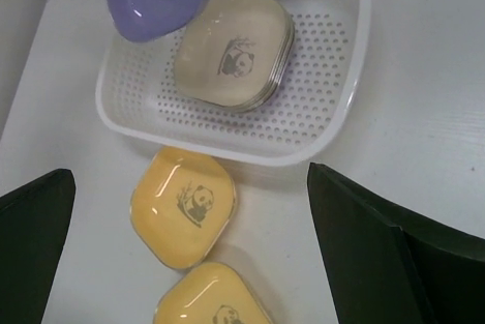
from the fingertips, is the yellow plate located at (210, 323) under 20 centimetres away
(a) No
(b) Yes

a

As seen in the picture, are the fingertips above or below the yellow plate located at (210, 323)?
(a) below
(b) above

b

